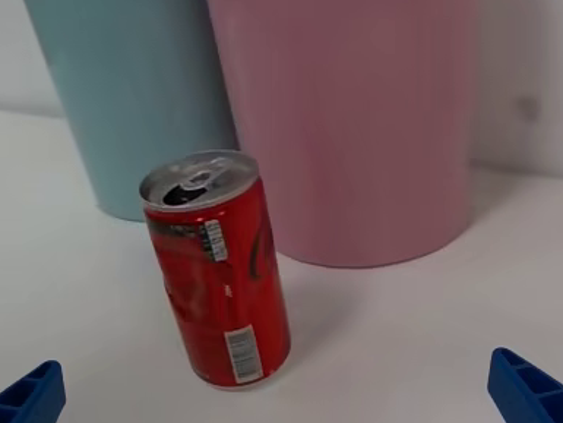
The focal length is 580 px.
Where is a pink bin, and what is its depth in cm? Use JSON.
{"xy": [344, 8], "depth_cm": 27.2}
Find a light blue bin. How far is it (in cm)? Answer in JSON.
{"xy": [117, 5], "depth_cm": 35.5}
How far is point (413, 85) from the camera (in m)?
0.295
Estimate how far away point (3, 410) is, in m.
0.122
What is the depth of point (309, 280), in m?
0.343
